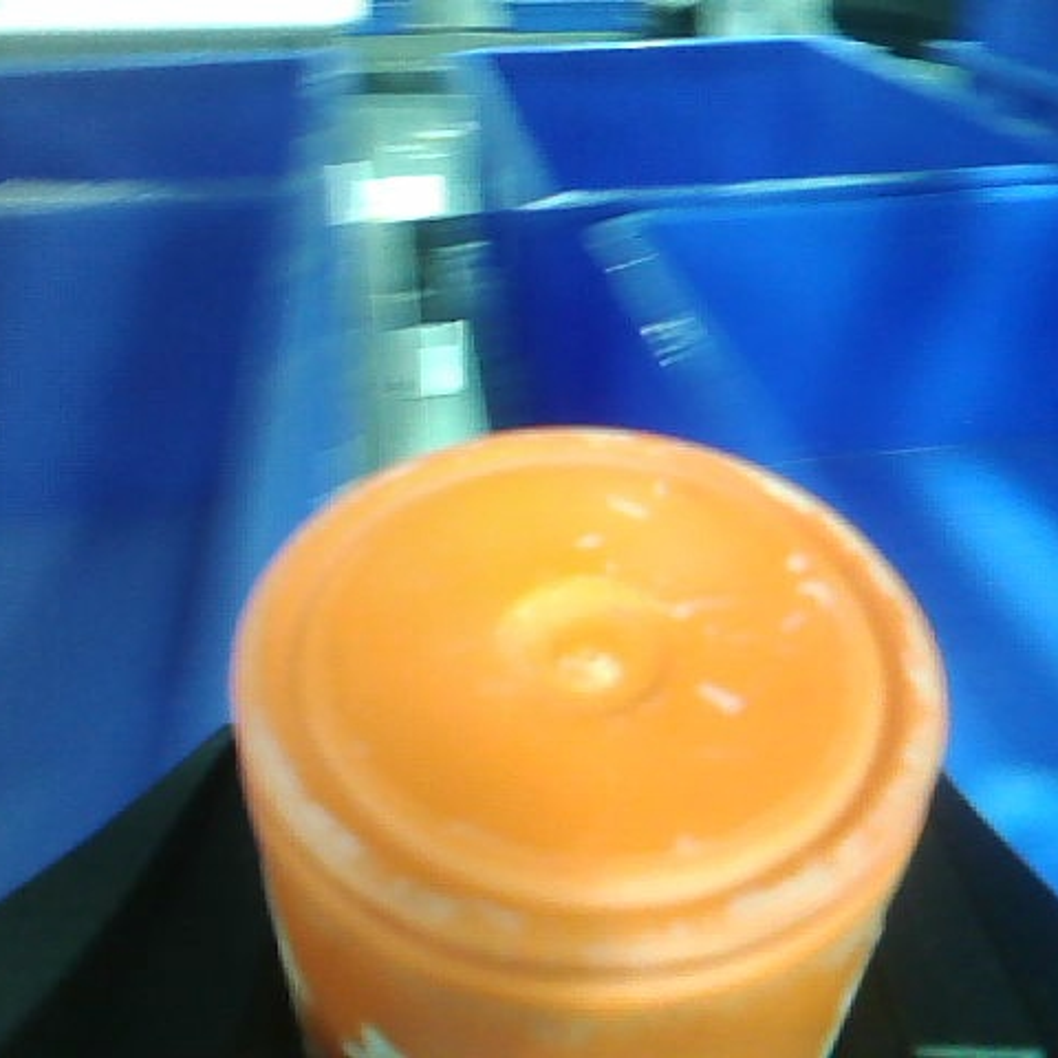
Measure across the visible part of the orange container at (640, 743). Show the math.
Physical size ≈ 5.3 cm
Opposite edges: (239, 743), (942, 743)
Apparent size = 942 - 239 = 703 px
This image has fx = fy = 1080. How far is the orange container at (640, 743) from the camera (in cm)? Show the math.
Depth = focal length * physical size / apparent size = 1080 * 5.3 / 703 = 8.1 cm
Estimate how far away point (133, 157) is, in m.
0.900
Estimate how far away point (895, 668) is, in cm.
8.5
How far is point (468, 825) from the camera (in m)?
0.074
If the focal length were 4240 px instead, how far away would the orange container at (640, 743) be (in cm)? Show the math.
Depth = focal length * physical size / apparent size = 4240 * 5.3 / 703 = 32.0 cm
